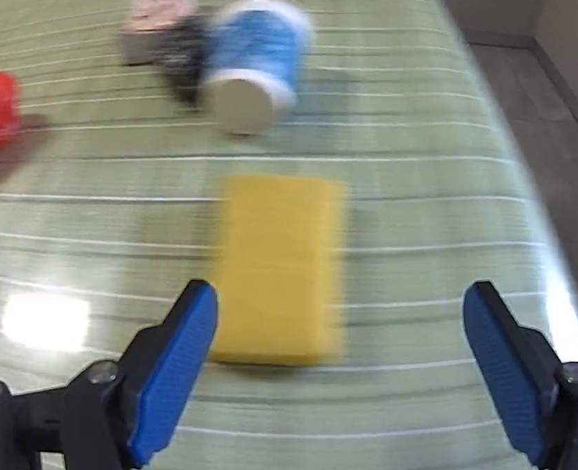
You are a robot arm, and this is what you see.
| camera depth of the spot at pixel (x=502, y=280) | 20.5 cm. |
| measured depth of the spot at pixel (x=41, y=32) | 39.5 cm. |
| the spot at pixel (x=305, y=78) z-depth | 30.7 cm. |
